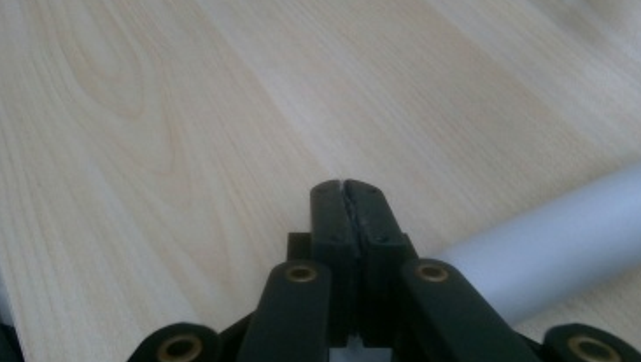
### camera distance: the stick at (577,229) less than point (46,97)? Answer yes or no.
Yes

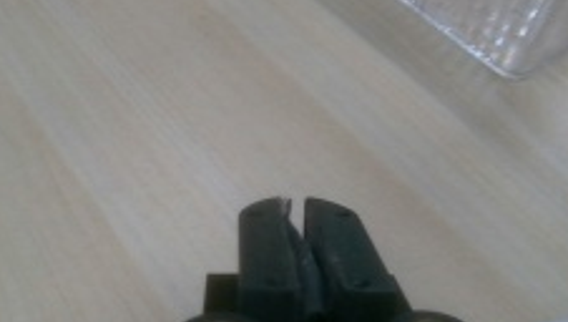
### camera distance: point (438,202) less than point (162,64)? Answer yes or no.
Yes

